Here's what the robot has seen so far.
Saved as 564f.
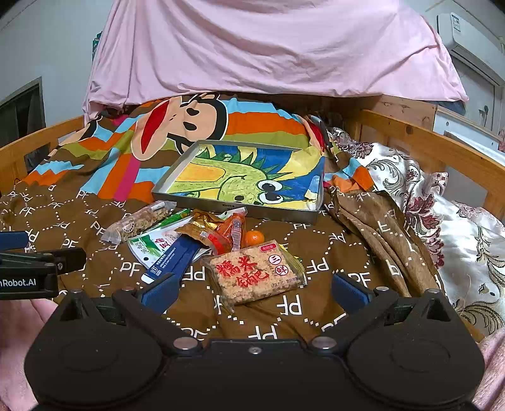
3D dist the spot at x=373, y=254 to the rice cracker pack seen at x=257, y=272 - 0.173 m
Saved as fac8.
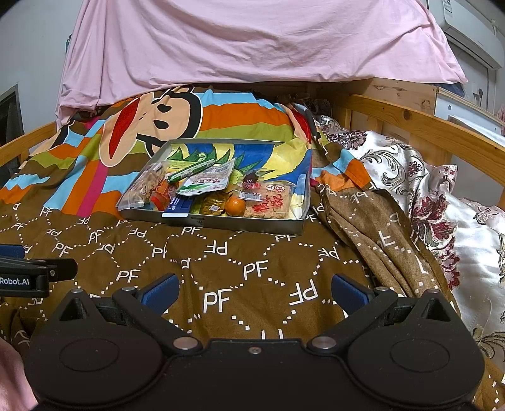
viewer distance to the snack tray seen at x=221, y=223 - 0.369 m
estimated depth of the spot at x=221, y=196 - 0.409 m
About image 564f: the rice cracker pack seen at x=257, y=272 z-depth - 0.278 m
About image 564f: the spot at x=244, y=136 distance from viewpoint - 0.672 m
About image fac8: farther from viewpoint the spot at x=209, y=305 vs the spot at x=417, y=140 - The spot at x=417, y=140
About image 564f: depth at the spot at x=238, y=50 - 0.707 m
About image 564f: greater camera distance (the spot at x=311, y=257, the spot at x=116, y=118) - The spot at x=116, y=118
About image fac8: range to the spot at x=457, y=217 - 0.211 m
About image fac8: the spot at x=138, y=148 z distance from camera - 0.534 m
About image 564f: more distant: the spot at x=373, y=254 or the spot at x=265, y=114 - The spot at x=265, y=114
